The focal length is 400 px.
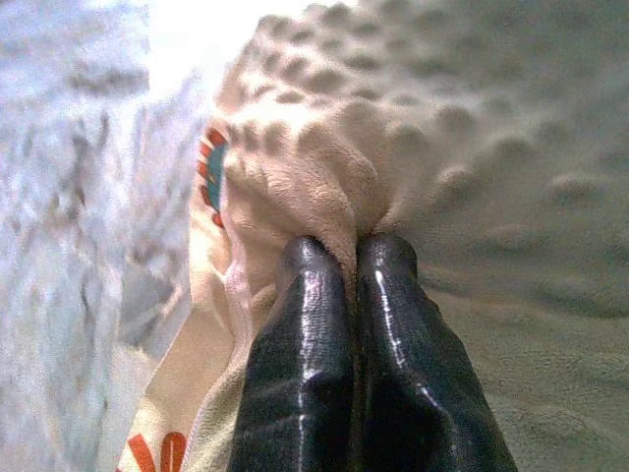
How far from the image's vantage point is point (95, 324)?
0.544m

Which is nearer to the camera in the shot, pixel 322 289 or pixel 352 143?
pixel 322 289

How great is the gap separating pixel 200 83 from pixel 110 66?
22.1 centimetres

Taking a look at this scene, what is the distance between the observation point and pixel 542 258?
0.305 ft

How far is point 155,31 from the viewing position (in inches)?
34.03

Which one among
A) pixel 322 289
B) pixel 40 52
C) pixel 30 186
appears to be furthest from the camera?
pixel 40 52

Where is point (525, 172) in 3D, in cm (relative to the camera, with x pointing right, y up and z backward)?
(5.0, 1.6, -9.7)

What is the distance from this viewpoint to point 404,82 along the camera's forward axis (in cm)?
11.4

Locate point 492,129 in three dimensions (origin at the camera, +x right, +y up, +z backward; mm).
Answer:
(44, 27, -102)

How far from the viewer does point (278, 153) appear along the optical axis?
105 mm

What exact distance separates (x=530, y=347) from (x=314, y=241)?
0.177 ft

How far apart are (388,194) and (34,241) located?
0.704m

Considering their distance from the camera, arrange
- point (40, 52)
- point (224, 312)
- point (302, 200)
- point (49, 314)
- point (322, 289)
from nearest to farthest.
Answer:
point (322, 289) → point (302, 200) → point (224, 312) → point (49, 314) → point (40, 52)

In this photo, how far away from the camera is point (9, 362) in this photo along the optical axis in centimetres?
53.0

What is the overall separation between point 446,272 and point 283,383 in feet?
0.190

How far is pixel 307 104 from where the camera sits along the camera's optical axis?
0.113 metres

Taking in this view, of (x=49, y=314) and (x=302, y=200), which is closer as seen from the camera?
(x=302, y=200)

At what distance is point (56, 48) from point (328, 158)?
3.440ft

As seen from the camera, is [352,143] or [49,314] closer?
[352,143]

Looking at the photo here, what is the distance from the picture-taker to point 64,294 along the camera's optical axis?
1.877 ft

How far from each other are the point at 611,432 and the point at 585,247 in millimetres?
39

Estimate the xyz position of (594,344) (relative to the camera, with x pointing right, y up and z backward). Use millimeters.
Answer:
(59, -23, -87)

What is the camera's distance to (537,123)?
0.101 meters
